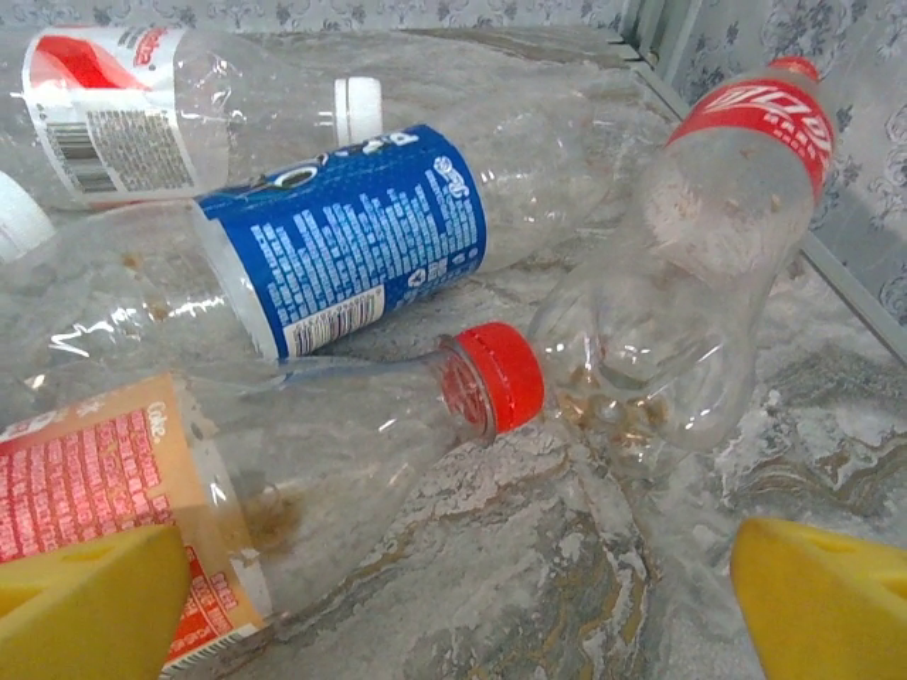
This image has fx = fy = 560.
Q1. After mirroring the image horizontally, which of the two has the smaller x coordinate, the blue label at [347, 234] or the red cap at [510, 377]?
A1. The red cap

Q2. Listing them right to left as the camera sees them, which should I name first, the blue label at [347, 234] or the red cap at [510, 377]?
A2. The red cap

